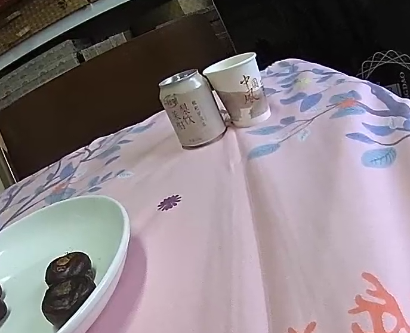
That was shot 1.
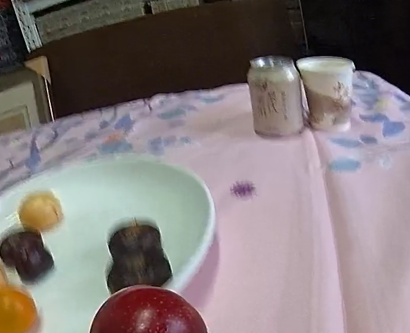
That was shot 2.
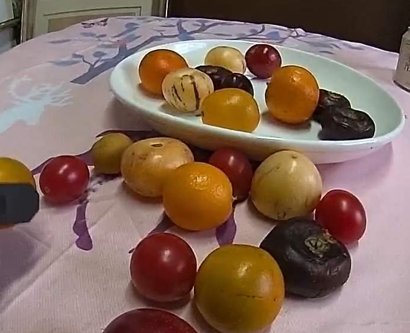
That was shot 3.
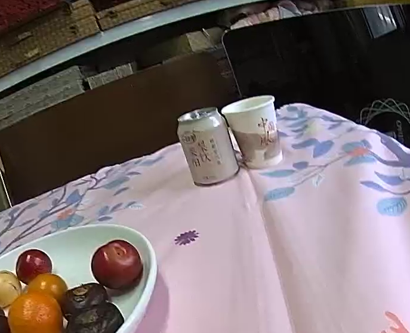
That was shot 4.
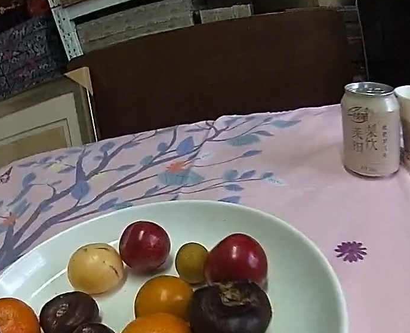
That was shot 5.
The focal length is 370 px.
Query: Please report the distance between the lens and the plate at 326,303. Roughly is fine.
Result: 185 millimeters
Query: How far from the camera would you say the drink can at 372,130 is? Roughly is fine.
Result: 343 millimeters
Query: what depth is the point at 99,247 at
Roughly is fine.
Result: 261 millimeters
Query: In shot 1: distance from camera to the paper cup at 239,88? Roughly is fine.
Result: 450 millimeters
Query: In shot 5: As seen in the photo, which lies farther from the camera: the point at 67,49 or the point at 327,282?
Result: the point at 67,49
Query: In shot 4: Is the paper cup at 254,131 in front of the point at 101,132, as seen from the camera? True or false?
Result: true
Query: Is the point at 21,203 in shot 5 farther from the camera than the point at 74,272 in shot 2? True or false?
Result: true
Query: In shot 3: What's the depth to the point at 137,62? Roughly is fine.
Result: 354 millimeters
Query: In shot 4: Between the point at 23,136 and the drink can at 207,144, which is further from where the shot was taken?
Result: the point at 23,136
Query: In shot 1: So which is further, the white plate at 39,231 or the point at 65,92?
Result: the point at 65,92
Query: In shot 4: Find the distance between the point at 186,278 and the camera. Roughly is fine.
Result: 298 millimeters
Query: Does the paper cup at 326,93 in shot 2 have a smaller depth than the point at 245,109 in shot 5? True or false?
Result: true
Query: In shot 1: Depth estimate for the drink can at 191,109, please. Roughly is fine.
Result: 452 millimeters
